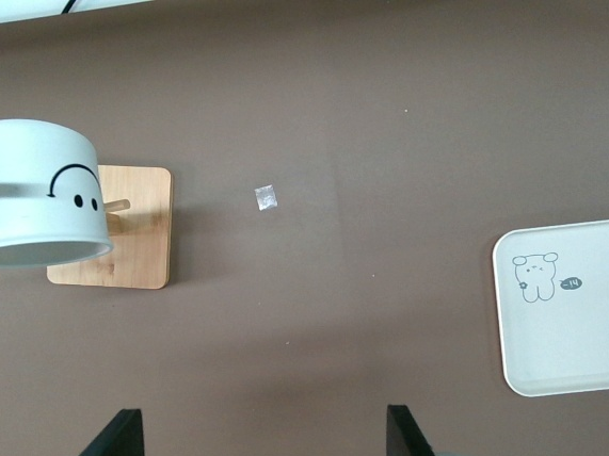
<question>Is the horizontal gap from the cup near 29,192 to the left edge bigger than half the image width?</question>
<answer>no</answer>
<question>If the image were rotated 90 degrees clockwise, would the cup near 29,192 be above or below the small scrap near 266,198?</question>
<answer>above</answer>
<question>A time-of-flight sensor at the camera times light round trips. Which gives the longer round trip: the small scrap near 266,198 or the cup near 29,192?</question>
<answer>the small scrap</answer>
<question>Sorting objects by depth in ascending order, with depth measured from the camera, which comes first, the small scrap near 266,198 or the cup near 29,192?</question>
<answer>the cup</answer>
